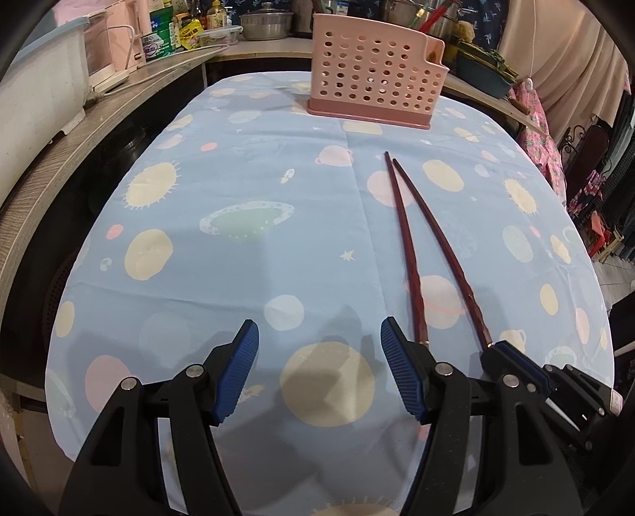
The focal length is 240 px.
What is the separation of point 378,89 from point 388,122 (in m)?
0.052

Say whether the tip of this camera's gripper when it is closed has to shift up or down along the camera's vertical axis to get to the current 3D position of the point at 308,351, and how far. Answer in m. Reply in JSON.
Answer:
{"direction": "down", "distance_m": 0.020}

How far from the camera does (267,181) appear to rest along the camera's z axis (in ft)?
0.676

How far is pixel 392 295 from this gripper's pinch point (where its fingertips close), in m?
0.057

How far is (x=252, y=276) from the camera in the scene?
0.514 feet

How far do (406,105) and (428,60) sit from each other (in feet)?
0.313

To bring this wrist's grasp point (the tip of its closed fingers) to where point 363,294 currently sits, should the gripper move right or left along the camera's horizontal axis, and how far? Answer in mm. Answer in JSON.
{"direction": "right", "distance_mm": 30}

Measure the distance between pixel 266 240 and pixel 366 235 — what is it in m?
0.074

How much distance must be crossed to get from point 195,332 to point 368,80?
32.6 cm

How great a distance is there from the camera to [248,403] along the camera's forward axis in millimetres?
115

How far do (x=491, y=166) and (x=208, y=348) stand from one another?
0.393 m

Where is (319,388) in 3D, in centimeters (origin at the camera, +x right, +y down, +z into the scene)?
(0.1, 7.4, 12.3)

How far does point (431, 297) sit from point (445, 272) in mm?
27

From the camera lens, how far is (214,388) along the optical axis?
0.224 ft

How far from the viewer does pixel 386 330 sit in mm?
112

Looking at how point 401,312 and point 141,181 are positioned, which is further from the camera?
point 141,181

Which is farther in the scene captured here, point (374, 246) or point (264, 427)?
point (374, 246)

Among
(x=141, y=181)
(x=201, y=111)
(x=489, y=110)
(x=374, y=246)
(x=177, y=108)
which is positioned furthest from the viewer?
(x=489, y=110)

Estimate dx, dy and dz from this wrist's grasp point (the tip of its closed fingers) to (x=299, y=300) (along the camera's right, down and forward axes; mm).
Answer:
(-11, -8, 21)

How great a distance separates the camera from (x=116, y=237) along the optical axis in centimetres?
16.3

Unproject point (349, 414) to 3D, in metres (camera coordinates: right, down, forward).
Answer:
(0.018, 0.088, 0.116)

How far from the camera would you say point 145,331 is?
12.7 cm

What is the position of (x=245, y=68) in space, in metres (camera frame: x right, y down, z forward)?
(-0.192, -0.500, 0.481)

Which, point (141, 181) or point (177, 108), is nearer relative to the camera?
point (141, 181)

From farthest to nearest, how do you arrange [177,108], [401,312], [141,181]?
[177,108] > [141,181] > [401,312]

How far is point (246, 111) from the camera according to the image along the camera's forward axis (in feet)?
0.942

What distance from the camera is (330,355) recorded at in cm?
13.5
